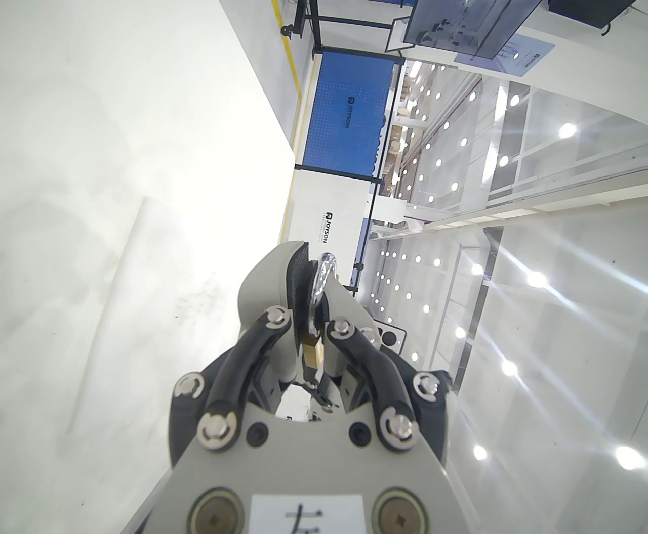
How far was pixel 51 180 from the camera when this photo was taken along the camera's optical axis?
12.8 centimetres

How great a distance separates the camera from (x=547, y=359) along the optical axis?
3459 millimetres

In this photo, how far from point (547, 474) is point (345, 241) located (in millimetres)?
4439

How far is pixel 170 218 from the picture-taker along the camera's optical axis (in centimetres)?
23.3

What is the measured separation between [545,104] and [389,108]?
343.6cm

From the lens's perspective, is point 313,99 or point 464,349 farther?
point 464,349

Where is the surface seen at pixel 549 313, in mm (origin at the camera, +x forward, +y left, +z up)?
(3594, -3696, -729)

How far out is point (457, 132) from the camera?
564.6 centimetres

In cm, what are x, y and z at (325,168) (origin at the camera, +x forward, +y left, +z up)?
(302.6, -13.6, 124.6)

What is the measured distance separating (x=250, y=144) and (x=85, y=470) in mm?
415

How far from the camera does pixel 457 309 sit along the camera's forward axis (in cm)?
536.5

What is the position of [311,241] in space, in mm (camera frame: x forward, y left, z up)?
(3195, 43, 332)

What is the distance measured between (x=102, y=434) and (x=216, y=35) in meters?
0.40

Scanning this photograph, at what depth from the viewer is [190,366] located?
1.116 feet

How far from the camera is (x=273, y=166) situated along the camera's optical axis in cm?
48.4

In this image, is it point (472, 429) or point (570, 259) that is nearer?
point (570, 259)

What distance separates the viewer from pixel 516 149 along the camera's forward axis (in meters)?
4.46

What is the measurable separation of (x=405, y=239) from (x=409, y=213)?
1.03 metres

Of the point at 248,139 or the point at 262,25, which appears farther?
the point at 262,25

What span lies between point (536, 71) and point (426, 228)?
4056mm

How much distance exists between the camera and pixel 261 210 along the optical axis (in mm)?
473

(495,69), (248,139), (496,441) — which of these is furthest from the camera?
(496,441)

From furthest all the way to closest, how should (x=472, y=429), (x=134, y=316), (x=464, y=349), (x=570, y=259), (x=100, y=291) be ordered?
(x=464, y=349), (x=472, y=429), (x=570, y=259), (x=134, y=316), (x=100, y=291)
